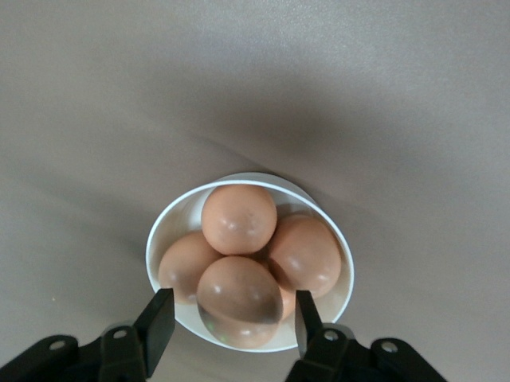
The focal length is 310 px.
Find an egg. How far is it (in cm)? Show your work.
Pixel: (237, 211)
Endpoints: (202, 219), (276, 219)
Size in pixels = 276 - 202 = 74 px
Physical size ≈ 3.9 cm
Depth = focal length · physical size / size in pixels = 310 · 3.9 / 74 = 16.3 cm
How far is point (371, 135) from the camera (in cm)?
17.9
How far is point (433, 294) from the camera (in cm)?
21.9
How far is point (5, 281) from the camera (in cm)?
26.1
